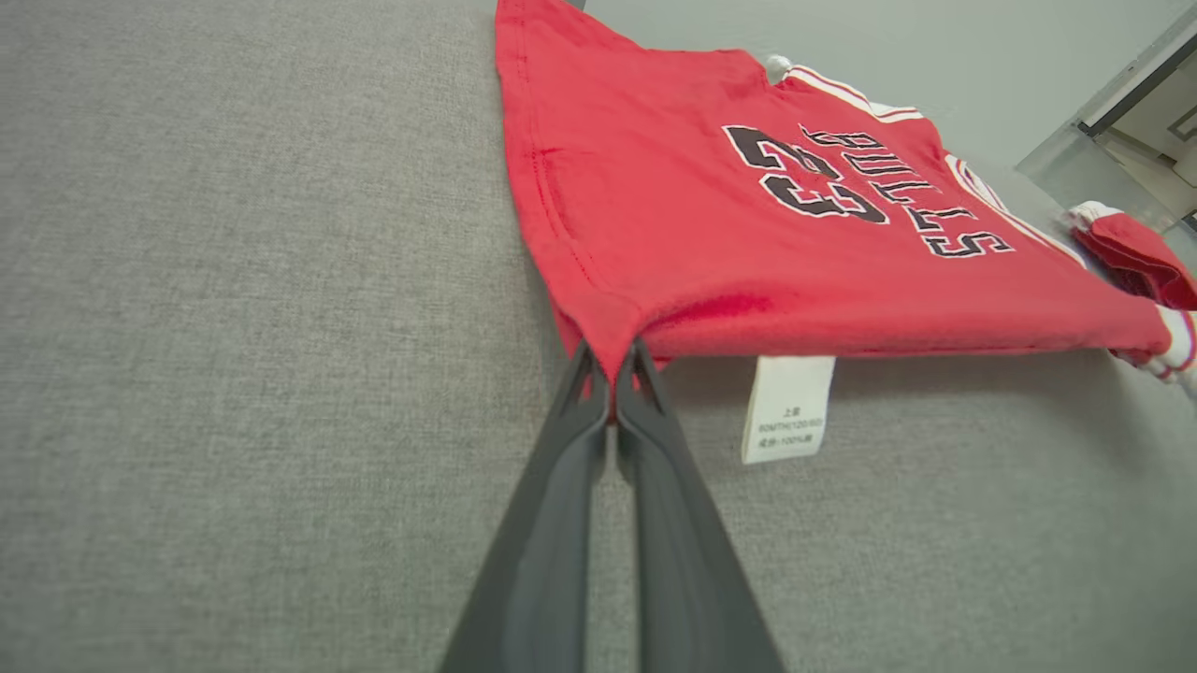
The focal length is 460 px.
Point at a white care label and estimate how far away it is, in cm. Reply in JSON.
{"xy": [791, 386], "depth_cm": 12.7}
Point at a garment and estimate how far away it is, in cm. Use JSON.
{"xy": [758, 218], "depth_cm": 22.7}
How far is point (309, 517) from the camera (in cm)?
11.4
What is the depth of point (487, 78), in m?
0.247
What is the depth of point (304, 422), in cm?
12.5
